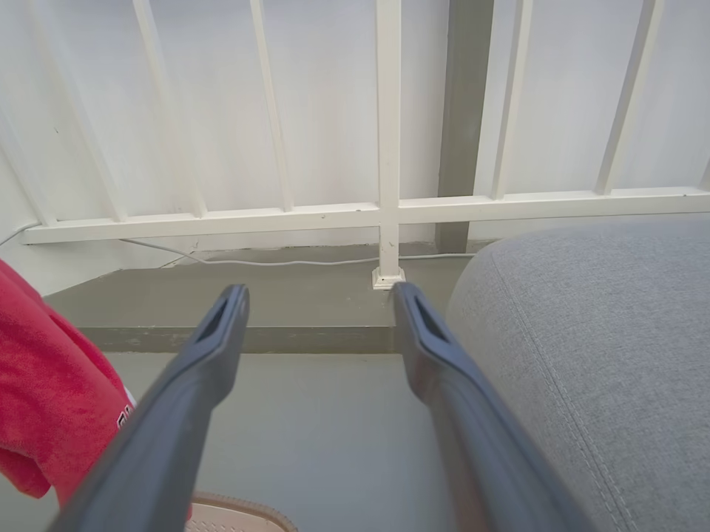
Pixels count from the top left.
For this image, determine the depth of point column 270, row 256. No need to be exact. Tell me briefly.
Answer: Approximately 95 cm.
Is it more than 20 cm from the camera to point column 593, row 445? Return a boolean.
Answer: true
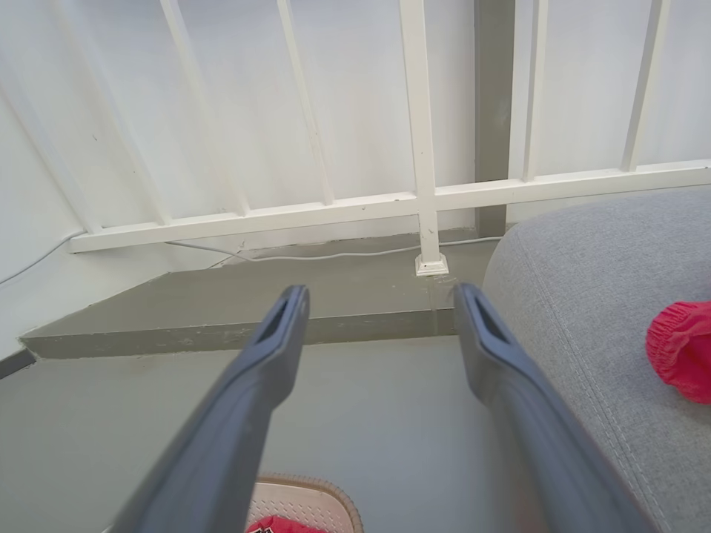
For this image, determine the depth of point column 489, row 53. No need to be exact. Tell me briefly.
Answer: Approximately 73 cm.
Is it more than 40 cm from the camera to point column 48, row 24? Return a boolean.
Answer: true
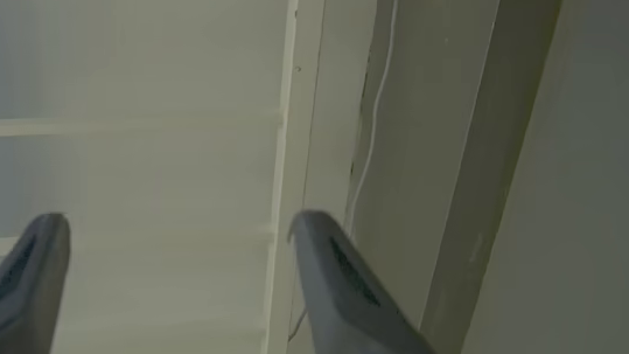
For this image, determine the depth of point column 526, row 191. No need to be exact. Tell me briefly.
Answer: Approximately 70 cm.
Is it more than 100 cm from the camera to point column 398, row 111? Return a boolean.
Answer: false
